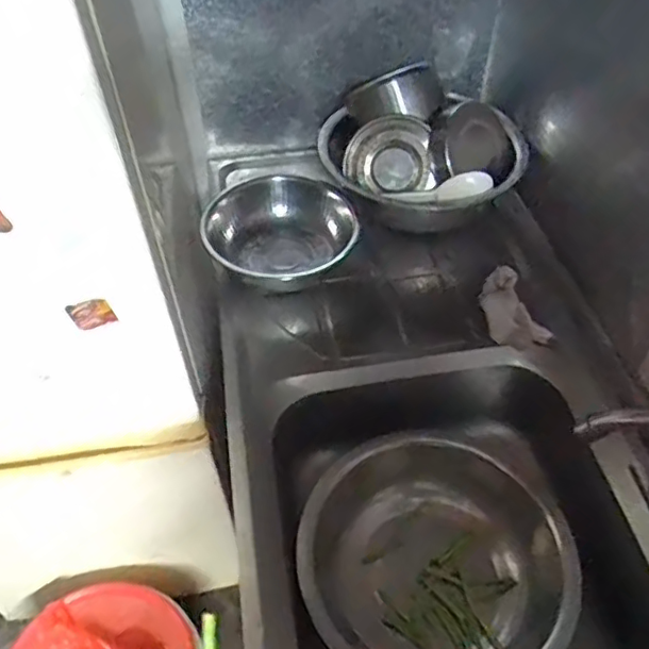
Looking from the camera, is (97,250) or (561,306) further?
(561,306)

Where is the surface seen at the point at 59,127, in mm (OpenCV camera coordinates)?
(-219, -163, 514)

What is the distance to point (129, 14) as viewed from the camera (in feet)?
3.40

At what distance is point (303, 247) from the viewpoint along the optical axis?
104.7 centimetres

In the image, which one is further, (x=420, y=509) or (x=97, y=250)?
(x=420, y=509)

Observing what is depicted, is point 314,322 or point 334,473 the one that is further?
point 314,322

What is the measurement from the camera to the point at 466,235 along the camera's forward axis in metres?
1.07

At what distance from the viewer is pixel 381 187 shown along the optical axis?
3.436 ft

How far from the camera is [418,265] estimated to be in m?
1.10

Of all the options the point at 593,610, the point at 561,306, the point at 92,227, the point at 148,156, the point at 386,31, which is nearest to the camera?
the point at 92,227

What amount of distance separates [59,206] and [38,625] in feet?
2.74

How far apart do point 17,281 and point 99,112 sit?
0.21m

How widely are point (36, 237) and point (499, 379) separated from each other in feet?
2.22

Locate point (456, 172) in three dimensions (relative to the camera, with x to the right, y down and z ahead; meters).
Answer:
(0.216, -0.247, 1.018)

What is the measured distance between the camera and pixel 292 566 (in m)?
0.75

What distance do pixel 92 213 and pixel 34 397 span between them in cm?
31.2

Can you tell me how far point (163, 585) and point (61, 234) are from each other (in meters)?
0.93

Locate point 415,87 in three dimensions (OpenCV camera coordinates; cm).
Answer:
(15.2, -39.6, 104.3)

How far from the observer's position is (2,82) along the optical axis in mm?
479

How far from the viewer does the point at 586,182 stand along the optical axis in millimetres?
1033

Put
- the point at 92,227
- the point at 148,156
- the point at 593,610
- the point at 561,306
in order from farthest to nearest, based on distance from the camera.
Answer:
the point at 148,156, the point at 561,306, the point at 593,610, the point at 92,227

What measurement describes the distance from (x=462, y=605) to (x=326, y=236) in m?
0.59

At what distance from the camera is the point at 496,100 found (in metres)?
1.23
